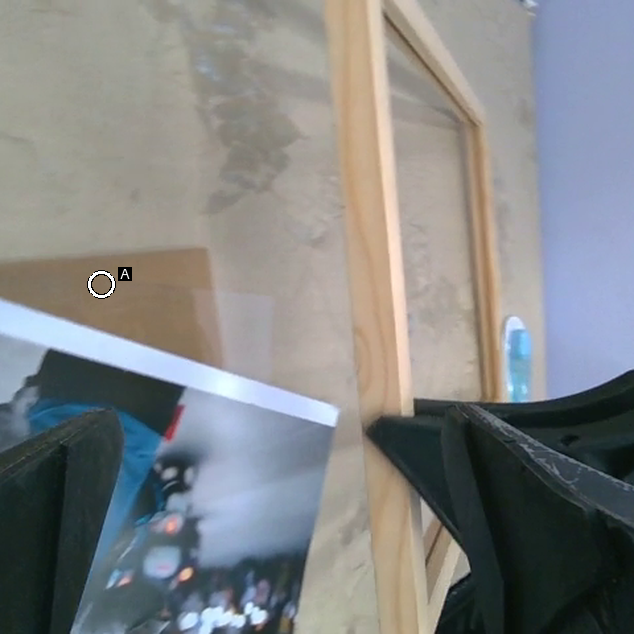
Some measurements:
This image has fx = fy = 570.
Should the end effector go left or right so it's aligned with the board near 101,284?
left
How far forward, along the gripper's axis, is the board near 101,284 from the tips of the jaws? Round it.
15 cm
